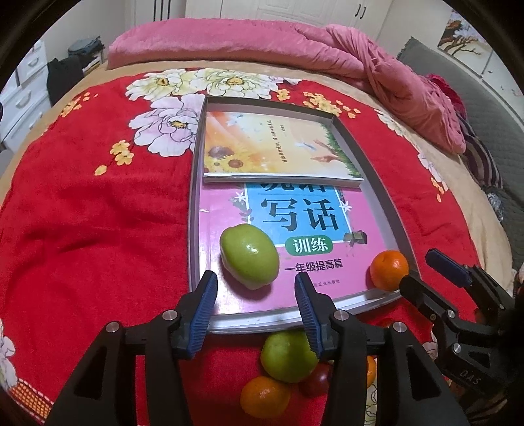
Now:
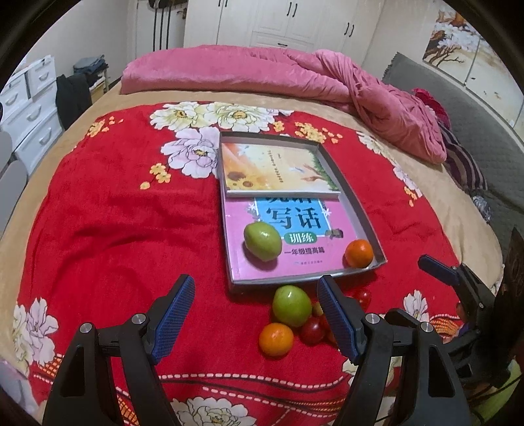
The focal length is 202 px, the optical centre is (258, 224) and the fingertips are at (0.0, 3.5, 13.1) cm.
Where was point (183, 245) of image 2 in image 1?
[139, 255]
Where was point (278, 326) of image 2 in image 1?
[267, 384]
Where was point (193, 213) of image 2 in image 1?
[155, 207]
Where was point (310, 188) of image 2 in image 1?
[323, 172]
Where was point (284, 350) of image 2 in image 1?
[275, 412]
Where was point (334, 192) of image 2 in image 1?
[355, 179]
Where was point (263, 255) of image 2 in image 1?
[247, 276]
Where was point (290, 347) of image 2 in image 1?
[285, 406]
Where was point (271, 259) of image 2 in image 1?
[261, 282]
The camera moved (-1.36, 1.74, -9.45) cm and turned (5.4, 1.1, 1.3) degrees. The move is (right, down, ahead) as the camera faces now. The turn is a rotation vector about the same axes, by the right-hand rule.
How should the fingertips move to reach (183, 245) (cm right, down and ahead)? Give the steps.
Match in image 1: (139, 255)
Lens distortion: too large to triangulate
Depth by eye ≈ 24.6 cm
Right of the camera ≈ -9.5 cm
Down from the camera ≈ 2.8 cm
From the fingertips = (right, down, depth) − fingertips = (-9.5, 2.8, 24.6) − (0.0, 3.5, 13.1) = (-9.5, -0.7, 11.5) cm
Between the fingers? no
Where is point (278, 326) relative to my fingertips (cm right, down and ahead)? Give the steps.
Match in image 1: (267, 384)
Lens distortion: too large to triangulate
Depth by eye ≈ 19.4 cm
Right of the camera ≈ 2.1 cm
Down from the camera ≈ 10.8 cm
From the fingertips = (right, down, depth) − fingertips = (2.1, 10.8, 19.4) − (0.0, 3.5, 13.1) = (2.1, 7.3, 6.3) cm
Between the fingers? no
